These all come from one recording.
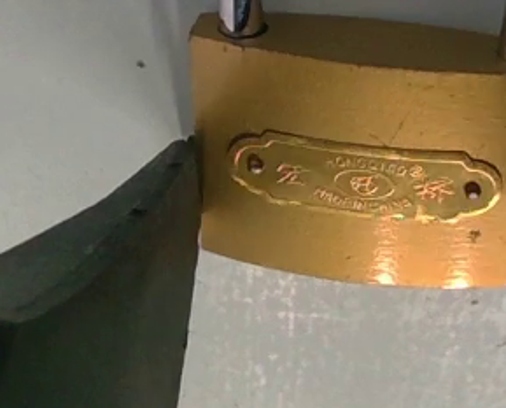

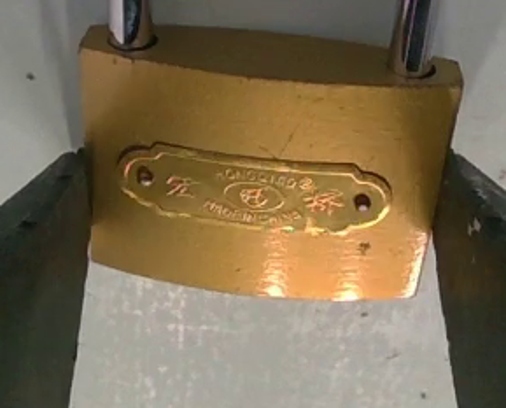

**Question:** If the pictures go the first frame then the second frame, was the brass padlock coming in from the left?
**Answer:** no

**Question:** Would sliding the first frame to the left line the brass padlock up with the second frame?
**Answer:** yes

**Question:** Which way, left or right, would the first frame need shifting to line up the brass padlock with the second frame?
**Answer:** left

